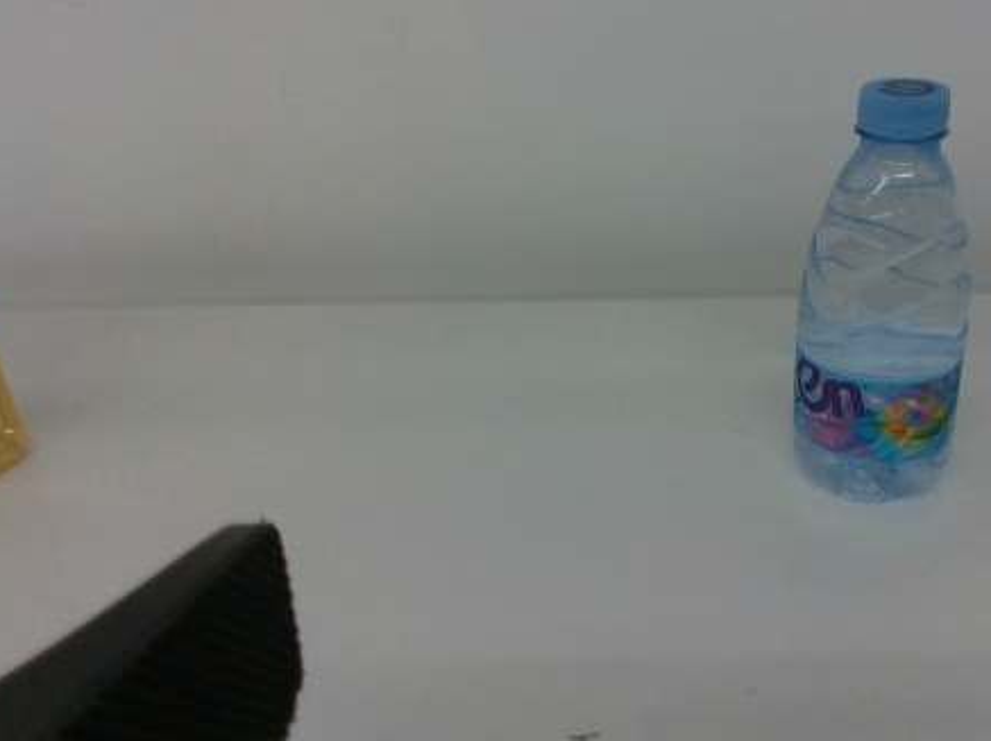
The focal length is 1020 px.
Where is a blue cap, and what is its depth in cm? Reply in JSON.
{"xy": [905, 103], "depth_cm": 35.5}
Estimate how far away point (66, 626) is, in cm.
37.6
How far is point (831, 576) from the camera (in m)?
0.389
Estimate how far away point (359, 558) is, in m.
0.405
